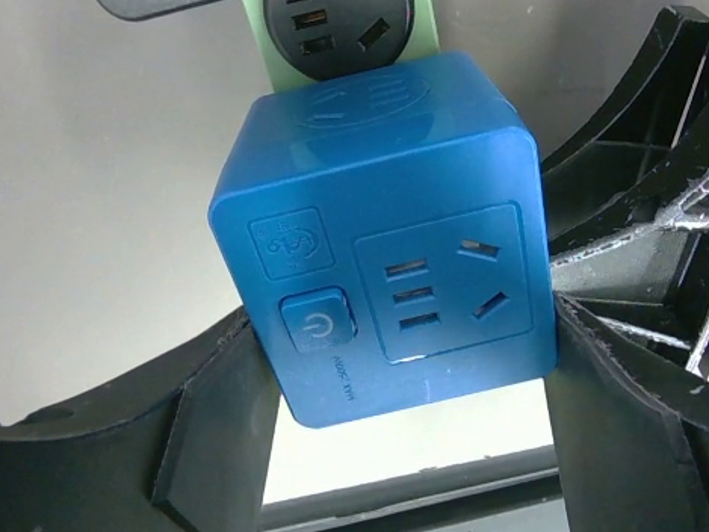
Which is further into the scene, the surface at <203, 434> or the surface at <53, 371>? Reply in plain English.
The surface at <53, 371>, I'd say.
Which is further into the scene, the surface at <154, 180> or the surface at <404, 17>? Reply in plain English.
The surface at <154, 180>, I'd say.
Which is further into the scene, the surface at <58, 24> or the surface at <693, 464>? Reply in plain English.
The surface at <58, 24>, I'd say.
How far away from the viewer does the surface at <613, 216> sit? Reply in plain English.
Roughly 154 mm.
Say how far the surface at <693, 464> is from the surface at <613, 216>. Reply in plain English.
Just about 102 mm.
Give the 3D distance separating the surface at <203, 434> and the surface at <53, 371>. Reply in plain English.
Roughly 160 mm in a straight line.
